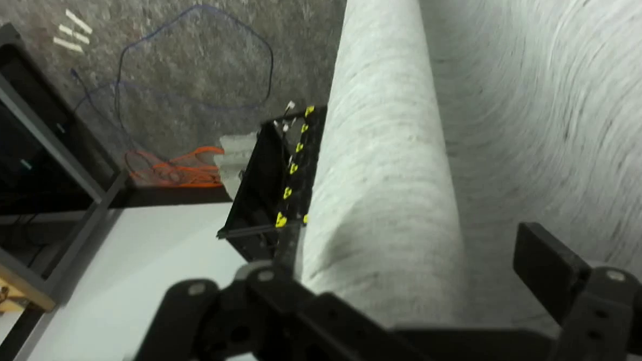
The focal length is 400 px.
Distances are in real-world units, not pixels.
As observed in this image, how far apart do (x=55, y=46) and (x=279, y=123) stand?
986 millimetres

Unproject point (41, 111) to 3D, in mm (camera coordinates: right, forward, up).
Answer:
(-1241, 1795, 306)

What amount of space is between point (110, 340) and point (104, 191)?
80.9 centimetres

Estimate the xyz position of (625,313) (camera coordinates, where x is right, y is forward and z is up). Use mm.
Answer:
(70, 89, -31)

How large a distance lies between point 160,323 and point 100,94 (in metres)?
1.97

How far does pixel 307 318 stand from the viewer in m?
0.09

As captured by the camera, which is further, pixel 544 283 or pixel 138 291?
pixel 138 291

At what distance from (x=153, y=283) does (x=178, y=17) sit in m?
1.06

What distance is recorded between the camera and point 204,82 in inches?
64.30

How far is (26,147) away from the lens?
6.077 feet

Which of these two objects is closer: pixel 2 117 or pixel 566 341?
pixel 566 341

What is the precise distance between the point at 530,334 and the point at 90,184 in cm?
222.8

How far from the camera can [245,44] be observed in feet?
4.89

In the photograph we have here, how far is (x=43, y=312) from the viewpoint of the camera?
175.1 cm

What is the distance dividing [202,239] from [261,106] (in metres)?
0.64

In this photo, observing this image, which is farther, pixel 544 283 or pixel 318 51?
pixel 318 51

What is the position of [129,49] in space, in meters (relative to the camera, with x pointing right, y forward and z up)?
(-0.760, 1.597, 0.520)

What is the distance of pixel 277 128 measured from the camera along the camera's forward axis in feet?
5.03

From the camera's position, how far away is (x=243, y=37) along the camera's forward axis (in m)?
1.47

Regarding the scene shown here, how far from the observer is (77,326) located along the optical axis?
1.65 metres

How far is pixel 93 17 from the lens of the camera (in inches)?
60.25

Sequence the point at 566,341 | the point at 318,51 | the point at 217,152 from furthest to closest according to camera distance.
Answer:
the point at 217,152, the point at 318,51, the point at 566,341

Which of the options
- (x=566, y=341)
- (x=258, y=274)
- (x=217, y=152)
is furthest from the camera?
(x=217, y=152)
